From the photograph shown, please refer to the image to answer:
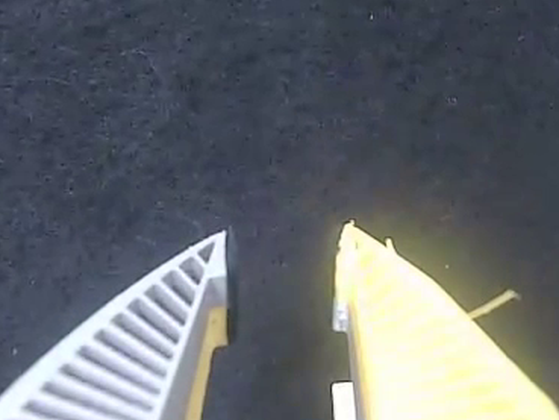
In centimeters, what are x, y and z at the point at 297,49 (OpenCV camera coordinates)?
(0.5, -4.9, 20.6)

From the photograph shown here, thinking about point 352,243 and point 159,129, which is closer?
point 352,243

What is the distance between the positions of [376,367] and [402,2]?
0.149 m

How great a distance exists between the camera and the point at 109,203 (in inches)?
7.28

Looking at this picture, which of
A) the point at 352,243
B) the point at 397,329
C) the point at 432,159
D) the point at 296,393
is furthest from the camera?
the point at 432,159

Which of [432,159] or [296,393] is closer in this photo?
[296,393]

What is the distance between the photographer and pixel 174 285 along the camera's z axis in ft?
0.398

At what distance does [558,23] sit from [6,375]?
0.639 feet

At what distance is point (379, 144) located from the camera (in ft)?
0.659

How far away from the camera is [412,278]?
0.400 feet

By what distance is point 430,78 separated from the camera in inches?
8.25

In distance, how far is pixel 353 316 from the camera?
119mm

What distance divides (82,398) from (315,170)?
0.114 meters

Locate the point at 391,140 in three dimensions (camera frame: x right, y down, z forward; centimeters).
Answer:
(3.3, -2.1, 20.2)

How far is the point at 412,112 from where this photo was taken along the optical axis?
205 mm

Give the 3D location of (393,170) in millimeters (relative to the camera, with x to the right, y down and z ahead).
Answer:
(33, -12, 199)

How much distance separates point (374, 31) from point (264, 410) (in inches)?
4.60

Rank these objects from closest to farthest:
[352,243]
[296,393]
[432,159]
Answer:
[352,243]
[296,393]
[432,159]

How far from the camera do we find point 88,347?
10.2 cm

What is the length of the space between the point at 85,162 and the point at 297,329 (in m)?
0.072

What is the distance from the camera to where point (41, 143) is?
187 millimetres

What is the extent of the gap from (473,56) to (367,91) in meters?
0.039

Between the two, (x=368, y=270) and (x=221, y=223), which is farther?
(x=221, y=223)
